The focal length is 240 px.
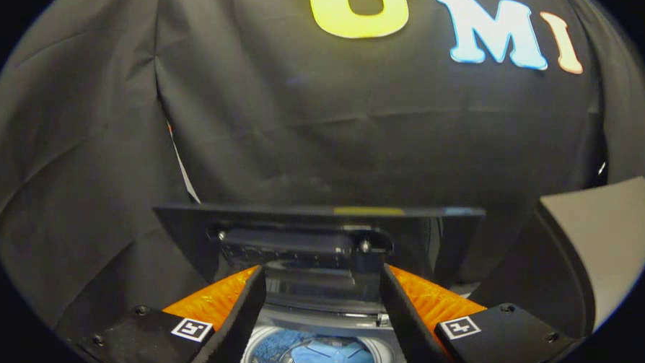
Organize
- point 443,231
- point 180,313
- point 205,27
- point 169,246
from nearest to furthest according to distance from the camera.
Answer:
point 180,313, point 443,231, point 205,27, point 169,246

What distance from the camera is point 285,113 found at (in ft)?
2.154

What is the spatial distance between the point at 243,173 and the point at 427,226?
62.2cm

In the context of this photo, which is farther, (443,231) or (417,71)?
(417,71)

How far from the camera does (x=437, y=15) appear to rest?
466 mm

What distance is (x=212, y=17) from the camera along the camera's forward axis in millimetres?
478

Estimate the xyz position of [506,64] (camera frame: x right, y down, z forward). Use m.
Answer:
(0.567, -0.414, 0.469)

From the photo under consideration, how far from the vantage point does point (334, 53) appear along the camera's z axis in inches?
23.02

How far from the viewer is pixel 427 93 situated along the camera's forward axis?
0.599m

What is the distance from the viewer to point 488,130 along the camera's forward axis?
596 mm

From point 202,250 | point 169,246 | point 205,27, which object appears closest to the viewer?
point 202,250

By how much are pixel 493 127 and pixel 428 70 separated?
0.292 m

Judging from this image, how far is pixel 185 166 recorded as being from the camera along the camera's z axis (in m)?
0.666

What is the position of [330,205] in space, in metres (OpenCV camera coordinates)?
(0.027, 0.088, 0.757)

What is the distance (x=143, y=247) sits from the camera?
53.9 cm

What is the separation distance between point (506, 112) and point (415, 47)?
372mm

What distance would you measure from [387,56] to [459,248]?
61.9 cm

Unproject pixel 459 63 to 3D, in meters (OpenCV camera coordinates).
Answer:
(0.406, -0.403, 0.530)

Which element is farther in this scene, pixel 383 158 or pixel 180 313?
pixel 383 158

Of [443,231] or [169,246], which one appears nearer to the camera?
[443,231]

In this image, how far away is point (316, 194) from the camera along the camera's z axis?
2.451ft

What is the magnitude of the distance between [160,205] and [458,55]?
0.808 m

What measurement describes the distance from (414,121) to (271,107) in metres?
0.422
